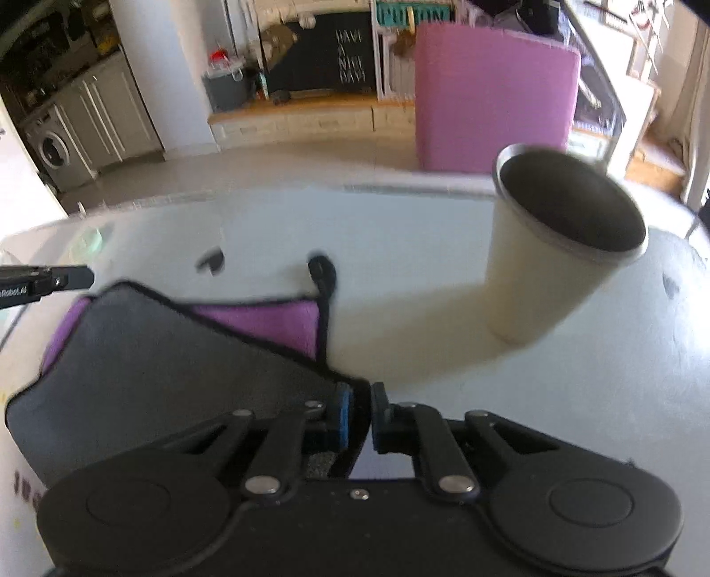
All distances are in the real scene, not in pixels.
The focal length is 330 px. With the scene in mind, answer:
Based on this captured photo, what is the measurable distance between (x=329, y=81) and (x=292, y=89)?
218 millimetres

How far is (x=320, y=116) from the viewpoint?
1.552 m

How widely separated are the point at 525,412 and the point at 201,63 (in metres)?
2.149

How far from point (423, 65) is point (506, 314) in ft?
4.462

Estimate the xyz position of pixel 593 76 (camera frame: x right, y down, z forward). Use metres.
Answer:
(1.179, -1.180, 1.042)

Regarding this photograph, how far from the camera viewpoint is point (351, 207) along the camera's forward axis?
0.274 m

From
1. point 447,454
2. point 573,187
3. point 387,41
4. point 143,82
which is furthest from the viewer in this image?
point 143,82

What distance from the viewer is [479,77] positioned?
105.9cm

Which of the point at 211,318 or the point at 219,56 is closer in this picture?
the point at 211,318

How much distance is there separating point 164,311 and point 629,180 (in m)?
2.367

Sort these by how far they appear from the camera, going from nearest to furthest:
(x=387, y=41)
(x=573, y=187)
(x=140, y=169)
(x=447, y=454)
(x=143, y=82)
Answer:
(x=447, y=454) < (x=573, y=187) < (x=387, y=41) < (x=143, y=82) < (x=140, y=169)

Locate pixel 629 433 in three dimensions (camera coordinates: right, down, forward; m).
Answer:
(0.176, 0.083, 0.152)

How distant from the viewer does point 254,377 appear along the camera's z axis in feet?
0.615

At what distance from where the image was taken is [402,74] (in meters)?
1.299

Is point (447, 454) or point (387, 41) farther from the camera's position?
point (387, 41)

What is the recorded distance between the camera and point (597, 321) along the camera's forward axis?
199mm

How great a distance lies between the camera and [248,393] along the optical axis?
7.11 inches

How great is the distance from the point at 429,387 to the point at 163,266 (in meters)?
0.244

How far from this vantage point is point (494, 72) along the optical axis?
3.385ft

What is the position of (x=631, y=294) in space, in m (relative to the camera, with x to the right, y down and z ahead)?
(0.224, -0.011, 0.207)

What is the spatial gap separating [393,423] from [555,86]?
160.4 cm

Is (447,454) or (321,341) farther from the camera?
(321,341)

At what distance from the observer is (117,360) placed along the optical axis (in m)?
0.199
